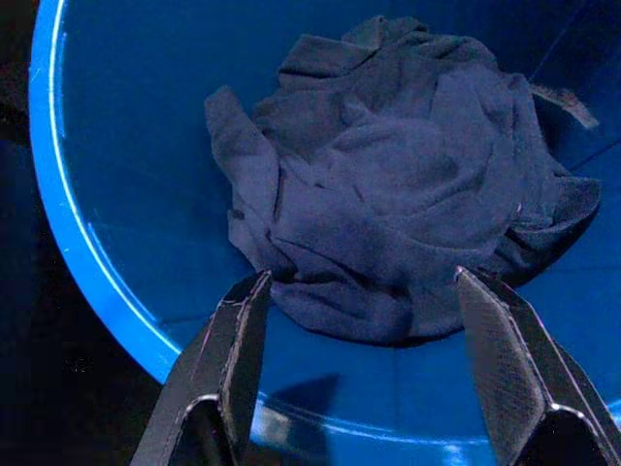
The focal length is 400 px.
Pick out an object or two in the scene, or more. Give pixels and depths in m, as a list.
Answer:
- crumpled dark blue garment [398, 204]: 0.228 m

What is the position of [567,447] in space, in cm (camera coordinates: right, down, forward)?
(4.4, 3.7, 6.8)

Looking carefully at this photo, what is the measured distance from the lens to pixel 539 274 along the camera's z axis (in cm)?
23.9

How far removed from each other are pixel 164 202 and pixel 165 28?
0.310 ft

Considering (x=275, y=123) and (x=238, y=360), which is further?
(x=275, y=123)

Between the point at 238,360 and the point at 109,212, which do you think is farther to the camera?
the point at 109,212

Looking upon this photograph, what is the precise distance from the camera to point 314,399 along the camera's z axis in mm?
127

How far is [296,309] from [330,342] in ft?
0.084

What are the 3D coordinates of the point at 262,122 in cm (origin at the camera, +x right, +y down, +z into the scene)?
(-3.7, -8.0, 28.2)

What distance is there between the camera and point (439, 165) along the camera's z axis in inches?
9.27

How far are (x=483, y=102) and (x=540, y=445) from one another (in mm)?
235

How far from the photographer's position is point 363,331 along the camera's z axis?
217 millimetres

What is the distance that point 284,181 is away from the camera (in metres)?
0.245

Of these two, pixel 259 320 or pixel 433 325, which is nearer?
pixel 259 320

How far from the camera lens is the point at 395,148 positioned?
24.5 centimetres

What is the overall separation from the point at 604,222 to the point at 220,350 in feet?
0.783

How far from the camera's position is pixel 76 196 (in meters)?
0.147

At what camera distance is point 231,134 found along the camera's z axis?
0.820 ft
